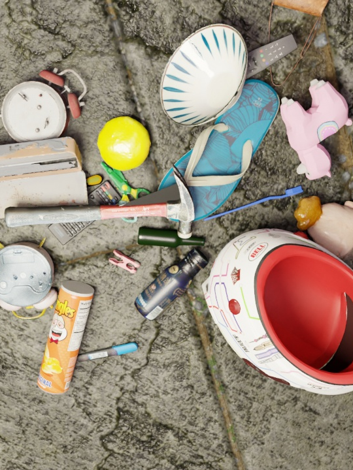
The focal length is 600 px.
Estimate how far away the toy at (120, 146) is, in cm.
105.5
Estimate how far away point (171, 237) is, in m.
1.09
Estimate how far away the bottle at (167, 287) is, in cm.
111.4
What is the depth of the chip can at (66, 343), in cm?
113.8
